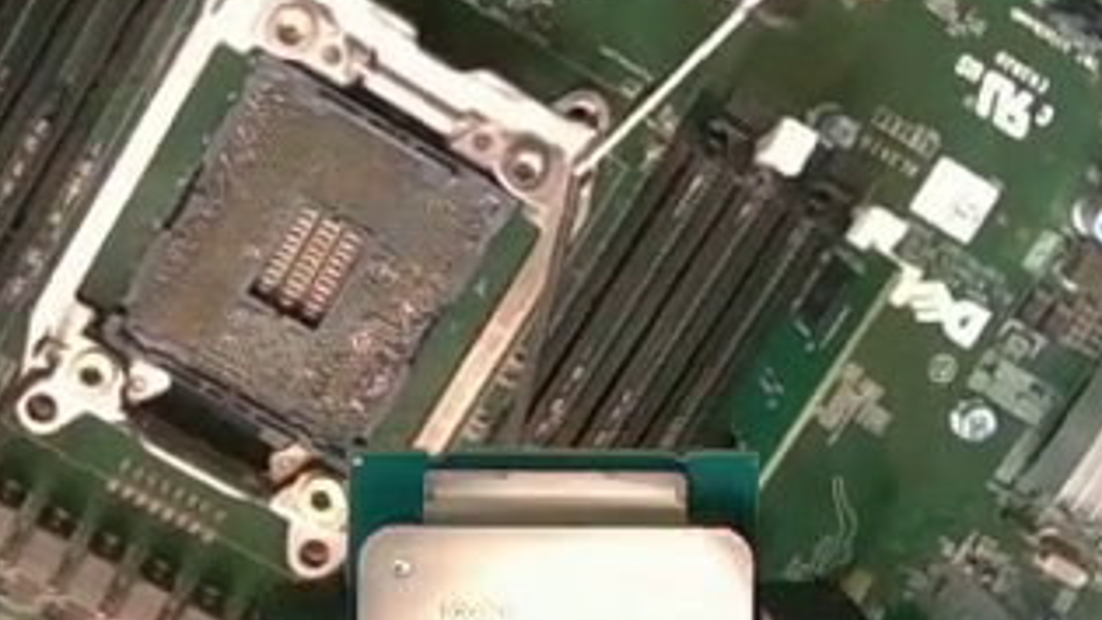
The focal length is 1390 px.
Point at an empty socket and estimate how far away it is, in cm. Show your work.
Pixel: (313, 257)
Edges: (213, 403), (392, 126)
Apparent span = sqrt((392 - 213)^2 + (403 - 126)^2) = 330 px
Real span ≈ 5.9 cm
Distance from the camera = focal length * real span / apparent span = 1390 * 5.9 / 330 = 24.9 cm
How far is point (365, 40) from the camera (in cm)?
23.5
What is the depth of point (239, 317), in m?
0.24
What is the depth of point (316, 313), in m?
0.25
